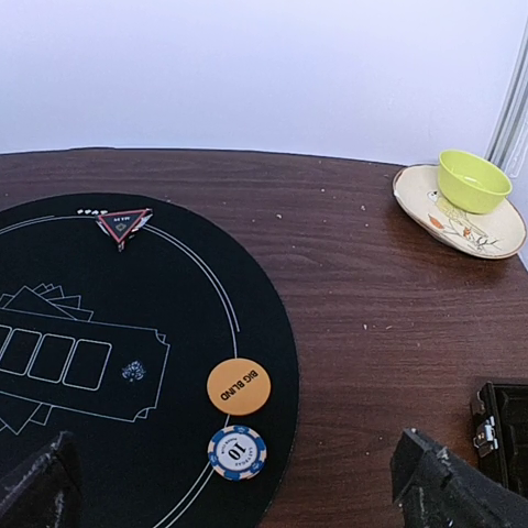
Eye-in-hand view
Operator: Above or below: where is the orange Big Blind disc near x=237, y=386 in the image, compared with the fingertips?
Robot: above
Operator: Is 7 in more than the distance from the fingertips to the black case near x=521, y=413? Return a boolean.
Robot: false
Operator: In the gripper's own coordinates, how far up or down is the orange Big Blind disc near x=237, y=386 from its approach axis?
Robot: 11.2 cm down
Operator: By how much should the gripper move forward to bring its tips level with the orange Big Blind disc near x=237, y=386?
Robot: 15.2 cm
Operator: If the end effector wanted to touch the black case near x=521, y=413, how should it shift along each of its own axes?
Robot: 22.8 cm right, 11.3 cm down, 9.1 cm forward
